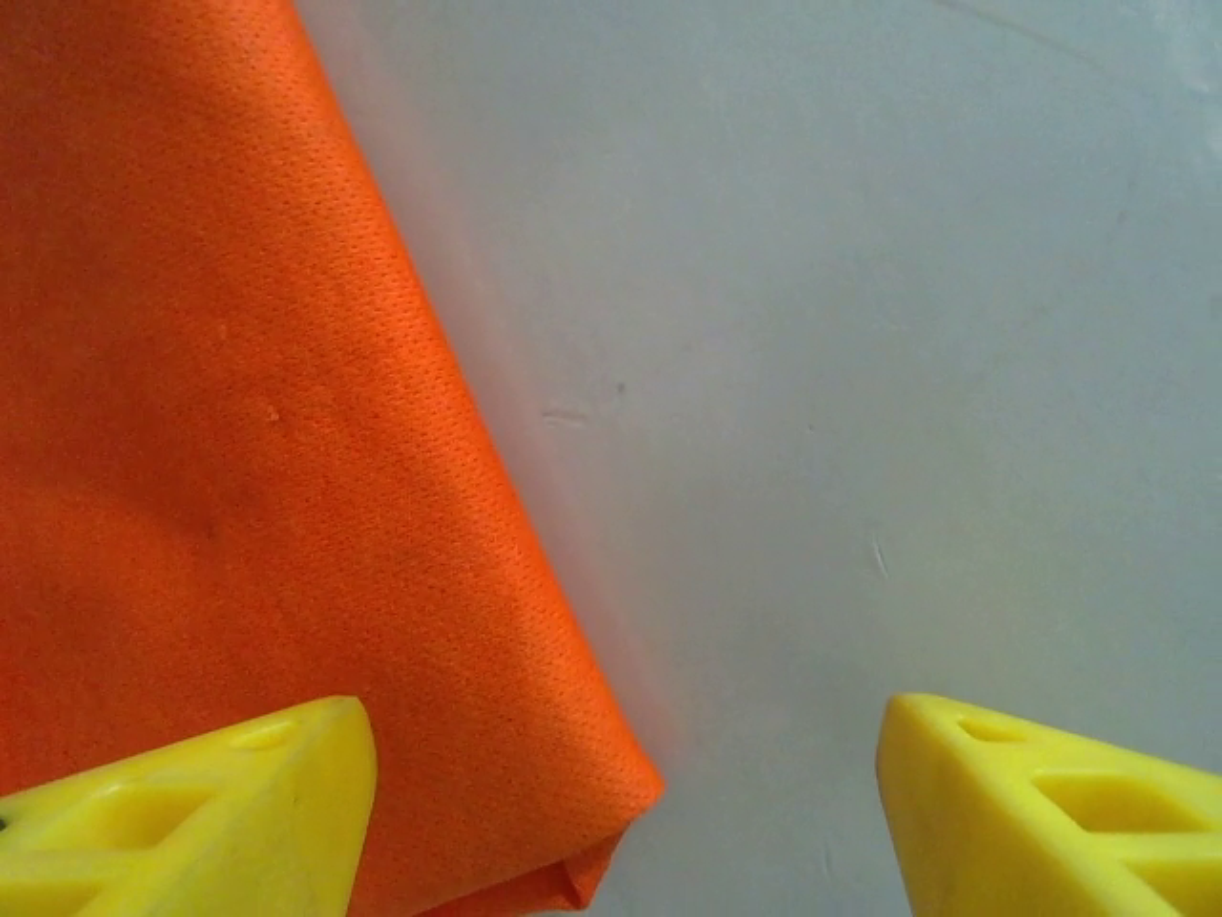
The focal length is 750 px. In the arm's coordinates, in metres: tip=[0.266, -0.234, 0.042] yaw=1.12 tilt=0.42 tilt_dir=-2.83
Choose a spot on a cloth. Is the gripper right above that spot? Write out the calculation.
Cloth: at (260, 516)
Going straight down, the gripper lands at: (671, 657)
Gap right in the image ≈ -0.062 m
Gap up in the image ≈ 0.022 m
Image right, in the arm's axes = (cos(yaw), sin(yaw)) = (cos(1.12), sin(1.12)) = (0.436, 0.900)
Image up, in the arm's axes = (-sin(yaw), cos(yaw)) = (-0.900, 0.436)
Move = gap right × image right + gap up × image up = -0.062 × (0.436, 0.900) + 0.022 × (-0.900, 0.436) = (-0.047, -0.046) m
Goal = tip + move = (0.266, -0.234) + (-0.047, -0.046) = (0.219, -0.280) m
Length of the move = √((-0.047)² + (-0.046)²) = 0.066 m
Lined up (within 0.02 m)? 0.066 ≥ 0.02, so no
